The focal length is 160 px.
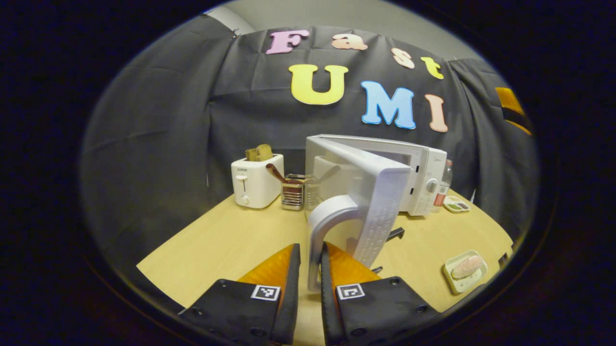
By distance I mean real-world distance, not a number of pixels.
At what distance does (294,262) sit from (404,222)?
48.2 cm

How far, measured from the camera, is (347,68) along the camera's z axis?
0.70 meters

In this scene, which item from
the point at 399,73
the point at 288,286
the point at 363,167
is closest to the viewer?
the point at 288,286

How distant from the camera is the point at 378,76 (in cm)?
70.1

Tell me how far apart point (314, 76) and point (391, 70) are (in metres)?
0.54

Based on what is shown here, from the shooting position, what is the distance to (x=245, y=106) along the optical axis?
0.75m

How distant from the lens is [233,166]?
18.41 inches

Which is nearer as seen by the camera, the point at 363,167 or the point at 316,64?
the point at 363,167

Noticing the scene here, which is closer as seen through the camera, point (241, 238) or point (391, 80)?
point (241, 238)

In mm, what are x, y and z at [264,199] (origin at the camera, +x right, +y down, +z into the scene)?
(-155, 94, 516)

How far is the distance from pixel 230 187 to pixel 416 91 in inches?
57.74

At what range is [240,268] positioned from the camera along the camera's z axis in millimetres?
246

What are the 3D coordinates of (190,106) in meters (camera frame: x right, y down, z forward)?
(-0.645, -0.431, 0.566)

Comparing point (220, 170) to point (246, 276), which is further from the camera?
point (220, 170)

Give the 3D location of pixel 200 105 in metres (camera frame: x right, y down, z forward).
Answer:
(-0.628, -0.465, 0.636)

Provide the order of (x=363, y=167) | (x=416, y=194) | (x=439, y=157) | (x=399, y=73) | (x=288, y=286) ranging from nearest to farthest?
(x=288, y=286)
(x=363, y=167)
(x=439, y=157)
(x=416, y=194)
(x=399, y=73)

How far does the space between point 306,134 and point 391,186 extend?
782 mm

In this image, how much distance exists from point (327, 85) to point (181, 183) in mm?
1026

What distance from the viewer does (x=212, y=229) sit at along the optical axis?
362mm

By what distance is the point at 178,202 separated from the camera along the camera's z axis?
57.3cm

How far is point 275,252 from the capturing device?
316 millimetres

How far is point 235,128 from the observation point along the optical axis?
792 millimetres

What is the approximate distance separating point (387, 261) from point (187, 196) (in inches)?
36.64
